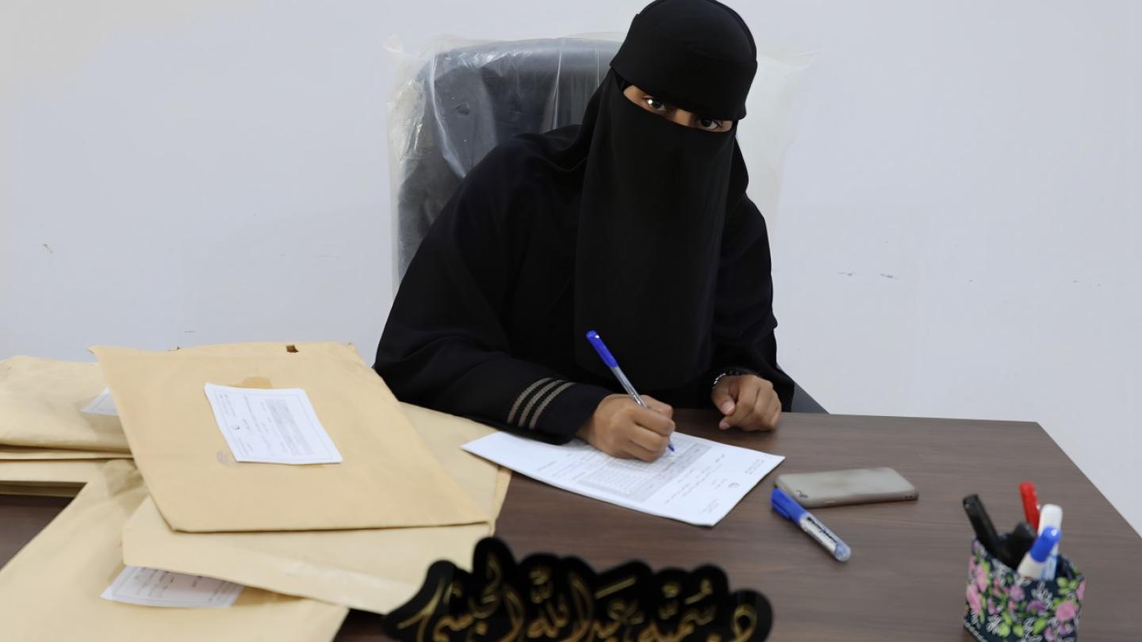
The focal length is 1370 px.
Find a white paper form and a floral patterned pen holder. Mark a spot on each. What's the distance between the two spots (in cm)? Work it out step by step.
White paper form: at (638, 481), depth: about 139.4 cm
Floral patterned pen holder: at (1021, 602), depth: about 107.9 cm
Difference in the image plane: about 29.3 cm
Depth difference = 139.4 - 107.9 = 31.5 cm
Distance = sqrt(difference in the image plane^2 + depth difference^2) = sqrt(29.3^2 + 31.5^2) = 43.0 cm
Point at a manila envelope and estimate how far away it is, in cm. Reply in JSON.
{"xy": [277, 491], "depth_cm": 125.0}
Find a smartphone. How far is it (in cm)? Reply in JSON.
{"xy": [846, 487], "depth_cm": 136.6}
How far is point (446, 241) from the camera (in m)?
1.819
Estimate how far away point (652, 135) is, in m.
1.702
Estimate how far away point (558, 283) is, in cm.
189.3
